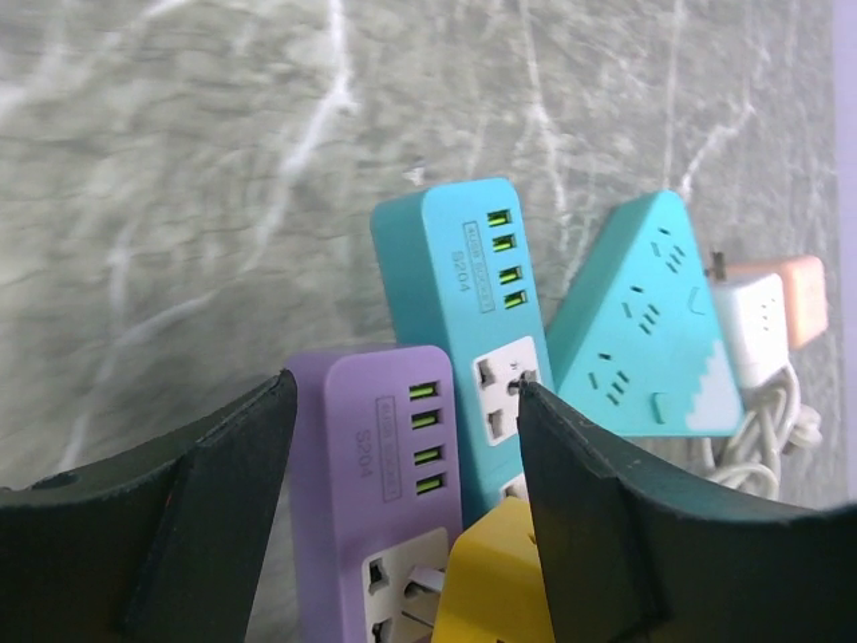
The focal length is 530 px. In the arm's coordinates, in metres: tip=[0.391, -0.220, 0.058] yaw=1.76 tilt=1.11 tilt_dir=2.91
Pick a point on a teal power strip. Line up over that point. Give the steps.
Teal power strip: pixel (640, 365)
Where the gripper would land: (383, 385)
Offset right in the image ≈ 0.143 m
Offset up in the image ≈ 0.008 m
Image right, in the arm's axes = (cos(yaw), sin(yaw)) = (cos(1.76), sin(1.76)) = (-0.188, 0.982)
Image up, in the arm's axes = (-sin(yaw), cos(yaw)) = (-0.982, -0.188)
Move = offset right * image right + offset up * image up = 0.143 * (-0.188, 0.982) + 0.008 * (-0.982, -0.188) = (-0.035, 0.139) m
Target = tip + move = (0.391, -0.220) + (-0.035, 0.139) = (0.356, -0.081) m
Distance to move = sqrt((-0.035)^2 + 0.139^2) = 0.143 m
Lined up before moving (within 0.02 m)? 0.143 >= 0.02, so no
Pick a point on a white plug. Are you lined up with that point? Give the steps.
White plug: pixel (747, 302)
Where the gripper would land: (383, 385)
Offset right in the image ≈ 0.218 m
Offset up in the image ≈ 0.043 m
Image right, in the arm's axes = (cos(yaw), sin(yaw)) = (cos(1.76), sin(1.76)) = (-0.188, 0.982)
Image up, in the arm's axes = (-sin(yaw), cos(yaw)) = (-0.982, -0.188)
Move = offset right * image right + offset up * image up = 0.218 * (-0.188, 0.982) + 0.043 * (-0.982, -0.188) = (-0.083, 0.206) m
Target = tip + move = (0.391, -0.220) + (-0.083, 0.206) = (0.308, -0.014) m
Distance to move = sqrt((-0.083)^2 + 0.206^2) = 0.222 m
Lined up (within 0.02 m)? 0.222 >= 0.02, so no
